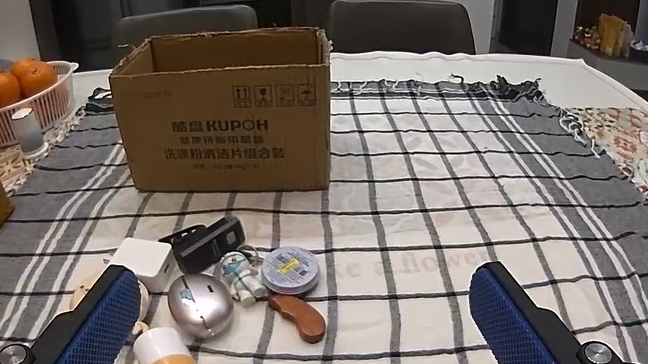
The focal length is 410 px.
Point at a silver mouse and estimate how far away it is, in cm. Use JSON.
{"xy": [199, 306], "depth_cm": 29.1}
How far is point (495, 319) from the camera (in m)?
0.091
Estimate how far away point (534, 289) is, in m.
0.316
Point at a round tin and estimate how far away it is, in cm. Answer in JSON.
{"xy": [291, 268], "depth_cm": 33.7}
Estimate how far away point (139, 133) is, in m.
0.417
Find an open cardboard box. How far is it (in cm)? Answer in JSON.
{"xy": [224, 113], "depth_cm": 40.3}
